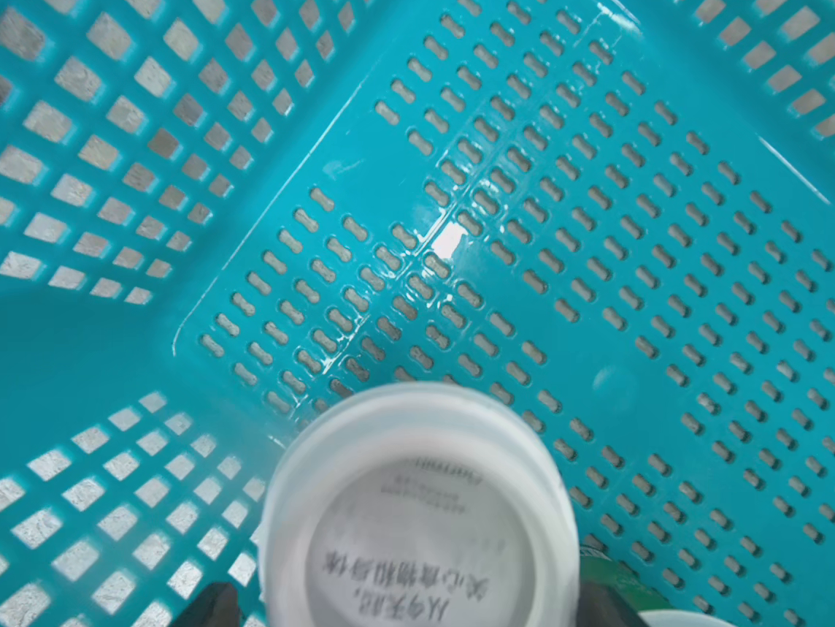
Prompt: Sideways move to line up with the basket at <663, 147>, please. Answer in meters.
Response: It's 0.093 m right.

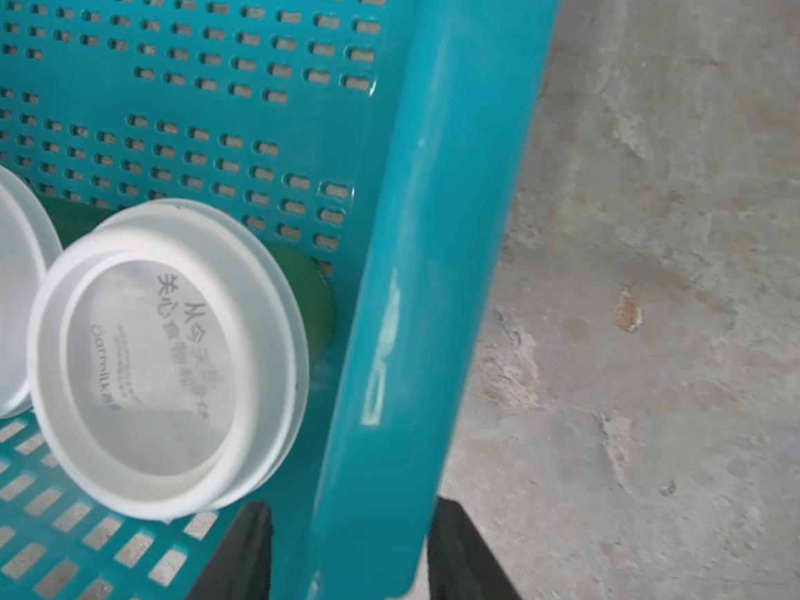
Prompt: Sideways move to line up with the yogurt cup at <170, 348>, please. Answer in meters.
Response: It's 0.049 m left.

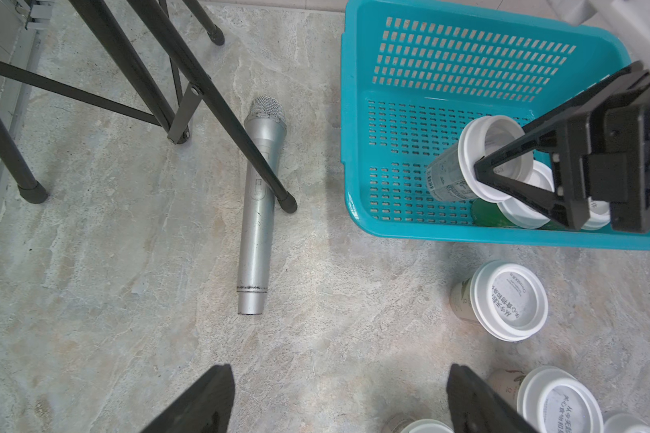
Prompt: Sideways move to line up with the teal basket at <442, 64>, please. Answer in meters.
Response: It's 0.130 m right.

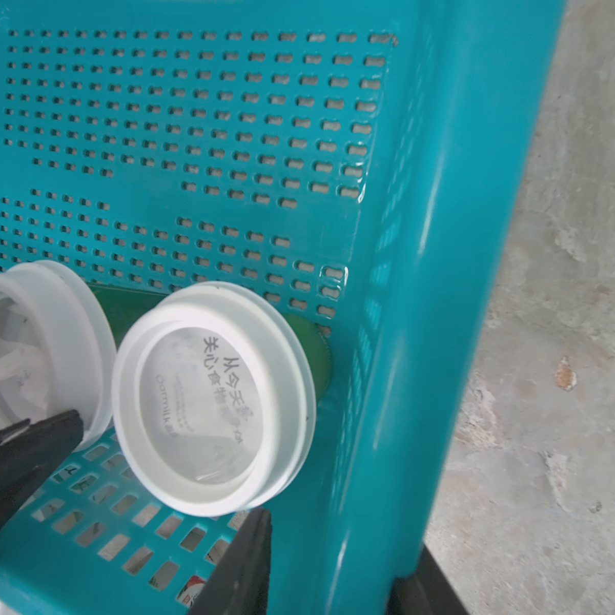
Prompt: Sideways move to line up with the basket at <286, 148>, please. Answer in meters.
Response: It's 0.022 m left.

